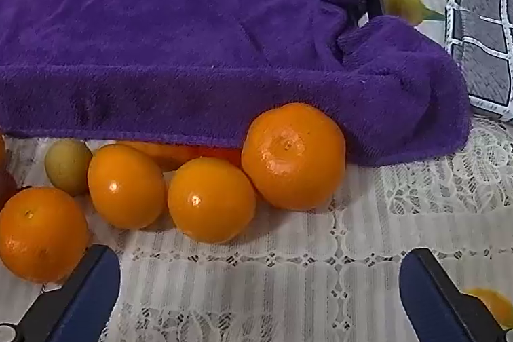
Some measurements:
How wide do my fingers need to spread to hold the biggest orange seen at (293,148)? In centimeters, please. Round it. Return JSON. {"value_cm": 4}
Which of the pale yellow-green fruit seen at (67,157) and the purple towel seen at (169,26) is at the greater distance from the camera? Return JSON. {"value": "purple towel"}
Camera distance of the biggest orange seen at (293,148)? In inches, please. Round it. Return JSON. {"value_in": 6}
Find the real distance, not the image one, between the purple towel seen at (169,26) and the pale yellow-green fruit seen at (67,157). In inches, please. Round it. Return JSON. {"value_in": 5}
